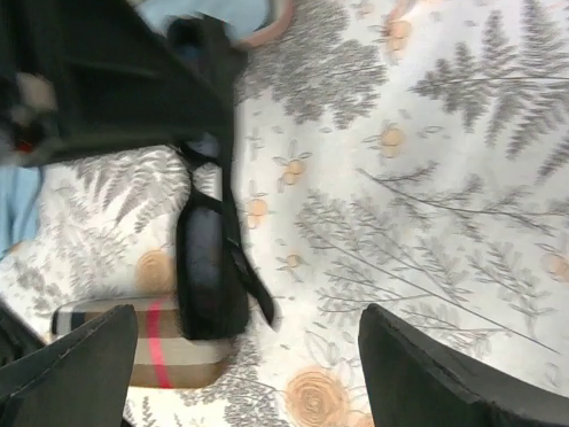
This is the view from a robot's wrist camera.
What's the remaining forward stroke to the blue cloth at pixel <1, 186>? Answer in centimetres. Leave out the unit.
Answer:
25.6
Relative to the hand, does the blue cloth at pixel <1, 186> fall on the left or right?
Answer:
left
